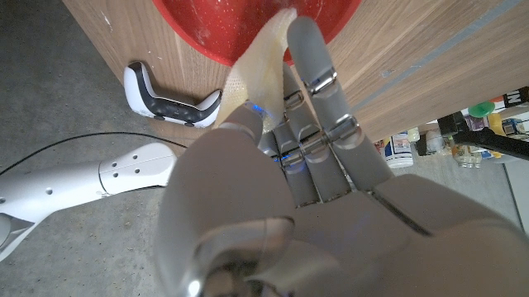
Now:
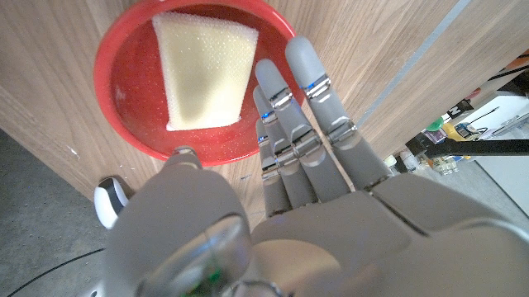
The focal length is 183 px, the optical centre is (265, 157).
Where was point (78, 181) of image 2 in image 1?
[110, 56]
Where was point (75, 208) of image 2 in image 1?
[103, 91]
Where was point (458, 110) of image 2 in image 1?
[518, 99]
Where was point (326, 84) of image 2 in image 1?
moved
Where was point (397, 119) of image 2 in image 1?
[443, 86]
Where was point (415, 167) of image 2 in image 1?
[435, 151]
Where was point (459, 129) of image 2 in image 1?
[506, 125]
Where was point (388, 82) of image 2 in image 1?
[455, 33]
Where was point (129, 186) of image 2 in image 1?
[155, 77]
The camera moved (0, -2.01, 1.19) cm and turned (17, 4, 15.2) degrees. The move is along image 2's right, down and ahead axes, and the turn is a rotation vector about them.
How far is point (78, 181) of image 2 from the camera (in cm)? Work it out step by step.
Same point in image 1: (110, 56)
Lens distortion: small, but non-square pixels can throw off triangulation
Estimated depth ≈ 25.5 cm
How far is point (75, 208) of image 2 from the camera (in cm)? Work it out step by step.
Same point in image 1: (103, 91)
Lens distortion: small, but non-square pixels can throw off triangulation
Estimated depth ≈ 71.8 cm
